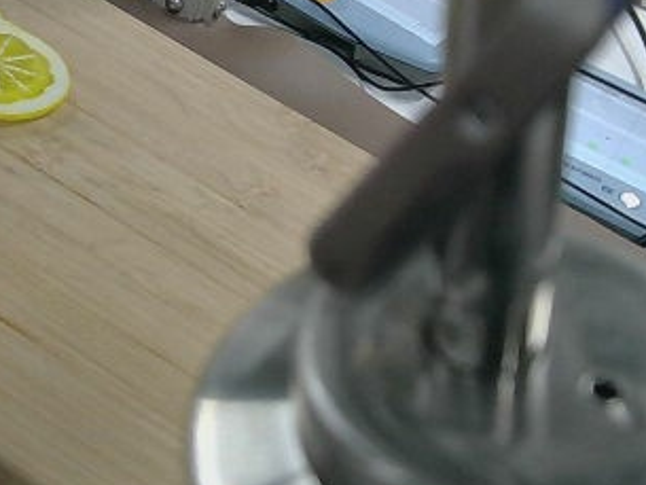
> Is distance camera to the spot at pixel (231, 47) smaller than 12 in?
No
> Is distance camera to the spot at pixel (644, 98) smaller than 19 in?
No
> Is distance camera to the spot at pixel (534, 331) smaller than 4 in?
No
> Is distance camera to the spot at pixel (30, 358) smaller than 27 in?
Yes
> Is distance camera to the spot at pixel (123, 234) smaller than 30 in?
Yes
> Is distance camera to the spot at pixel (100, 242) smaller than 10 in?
No
